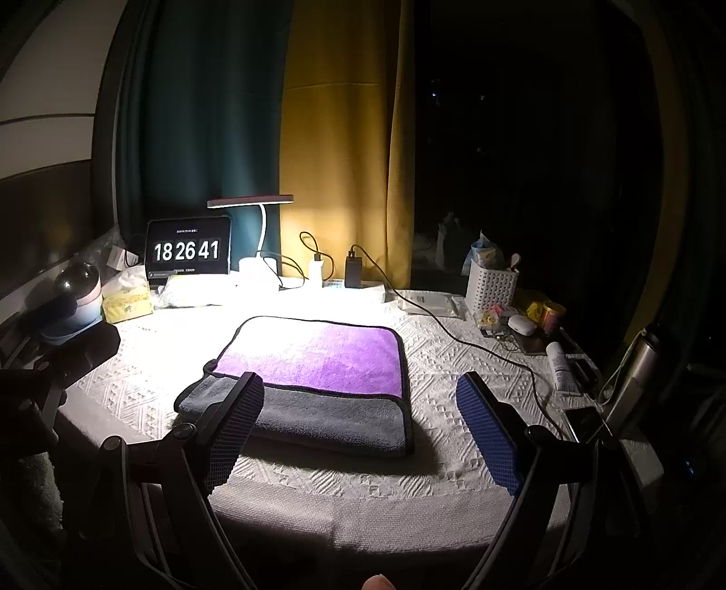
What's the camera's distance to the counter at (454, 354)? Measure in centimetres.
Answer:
47.1 centimetres
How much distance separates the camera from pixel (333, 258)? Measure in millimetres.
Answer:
686 millimetres
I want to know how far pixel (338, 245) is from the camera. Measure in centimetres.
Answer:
66.9 centimetres
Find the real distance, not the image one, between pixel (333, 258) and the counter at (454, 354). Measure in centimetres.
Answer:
37.3 centimetres
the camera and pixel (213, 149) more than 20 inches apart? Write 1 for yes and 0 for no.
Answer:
1
